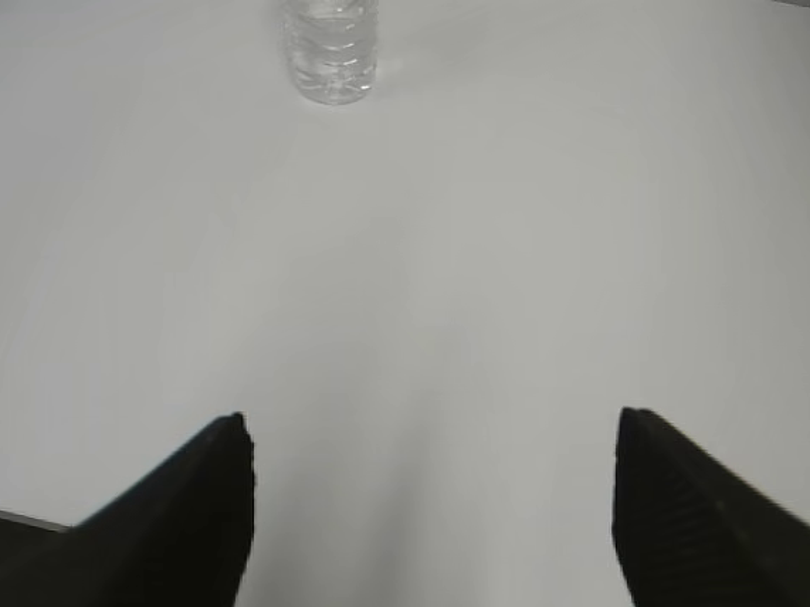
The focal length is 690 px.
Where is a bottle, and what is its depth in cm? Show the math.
Position in the image: (329, 34)
Edge pixels: (288, 52), (376, 52)
Size in pixels = 376 − 288 = 88 px
True size ≈ 5.9 cm
Depth = focal length × true size ÷ size in pixels = 690 × 5.9 ÷ 88 = 46.3 cm
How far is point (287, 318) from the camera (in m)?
0.39
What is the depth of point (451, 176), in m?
0.47
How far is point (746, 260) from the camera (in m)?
0.45
